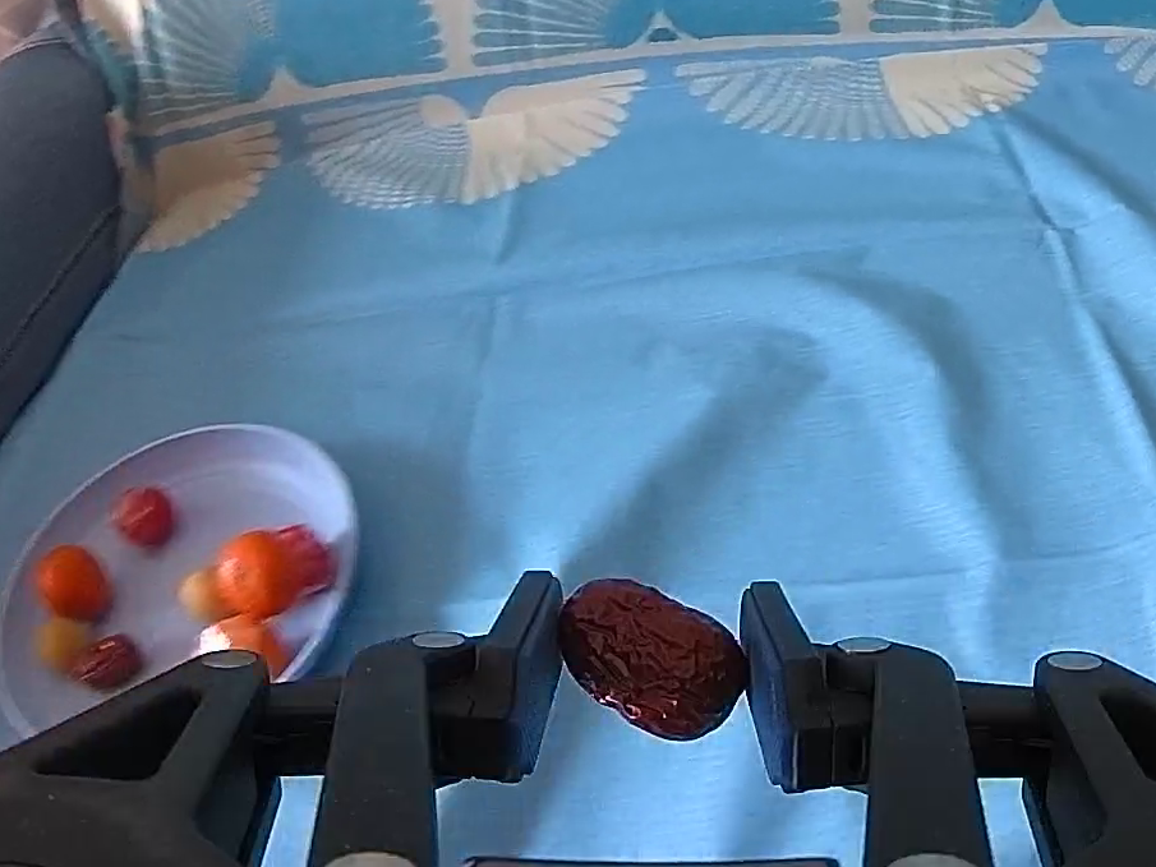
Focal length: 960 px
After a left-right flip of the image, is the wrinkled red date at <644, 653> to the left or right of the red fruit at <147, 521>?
left
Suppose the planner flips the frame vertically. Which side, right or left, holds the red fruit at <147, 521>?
left
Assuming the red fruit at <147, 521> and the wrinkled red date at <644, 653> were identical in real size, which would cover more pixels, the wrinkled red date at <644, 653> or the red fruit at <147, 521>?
the wrinkled red date
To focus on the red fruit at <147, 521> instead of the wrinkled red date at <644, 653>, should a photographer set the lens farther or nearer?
farther
